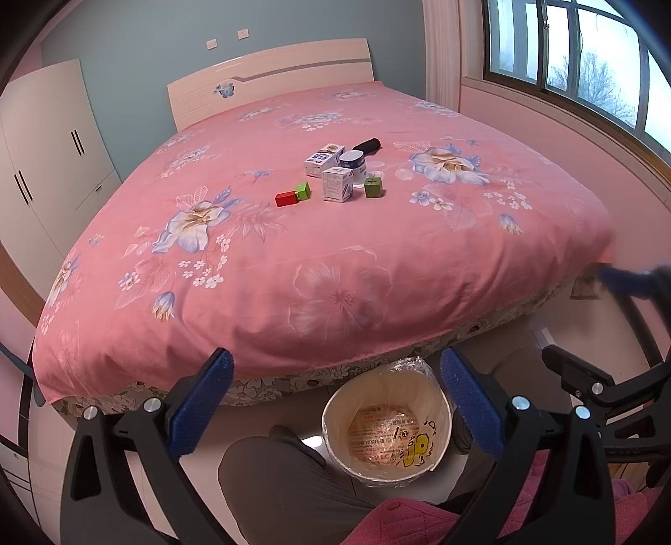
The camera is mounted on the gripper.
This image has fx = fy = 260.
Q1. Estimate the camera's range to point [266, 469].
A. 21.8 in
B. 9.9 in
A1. B. 9.9 in

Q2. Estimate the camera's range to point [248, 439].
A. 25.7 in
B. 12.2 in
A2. B. 12.2 in

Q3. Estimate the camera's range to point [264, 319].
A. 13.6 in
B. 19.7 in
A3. A. 13.6 in

